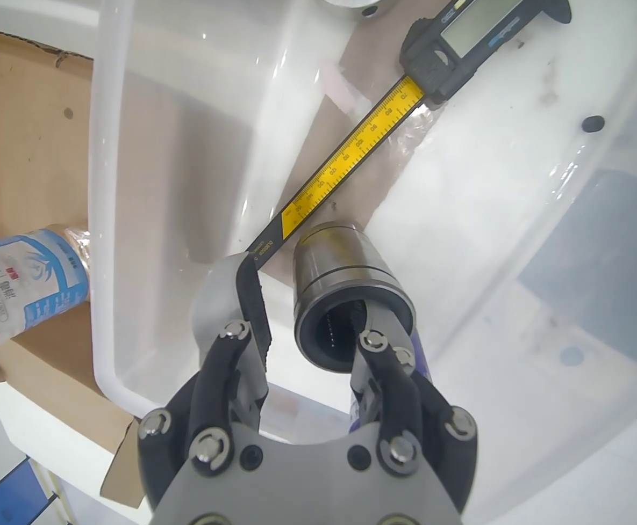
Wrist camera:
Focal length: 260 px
### Depth check: which is nearer the camera, the steel cylindrical bearing at (342, 270) or the yellow-scaled digital caliper at (374, 125)?
Pretty sure it's the steel cylindrical bearing.

### Depth check: which is nearer the camera, the point at (136, 401) or the point at (98, 172)?
Pretty sure it's the point at (98, 172).

### Depth check: which is nearer the camera, the point at (227, 213) or the point at (248, 340)?
Pretty sure it's the point at (248, 340).

### Depth check: which is nearer the camera, the point at (63, 461) or the point at (512, 167)?
Pretty sure it's the point at (512, 167).

